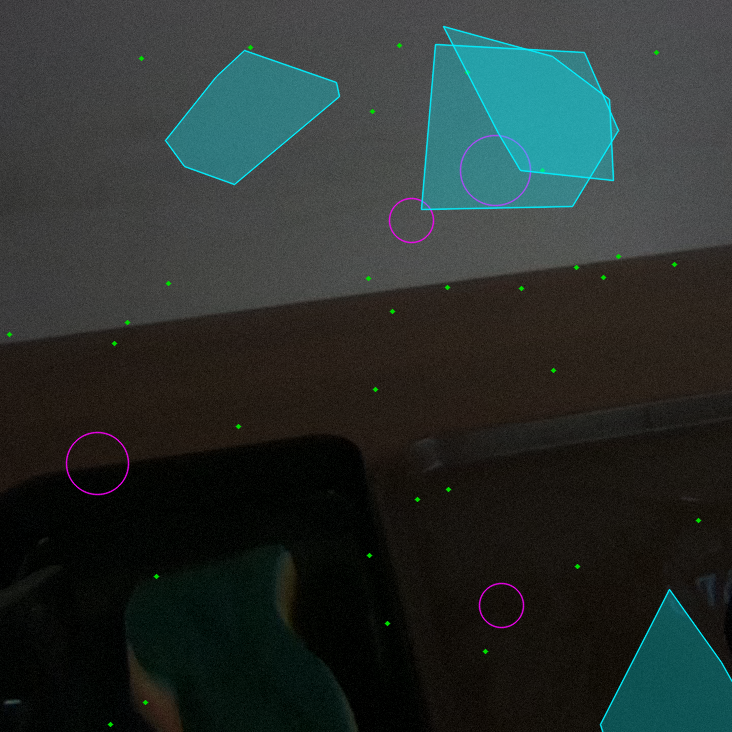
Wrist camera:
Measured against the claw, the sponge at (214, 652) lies left.
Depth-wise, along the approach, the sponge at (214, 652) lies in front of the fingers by 10.8 cm.
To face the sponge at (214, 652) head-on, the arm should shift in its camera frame down.
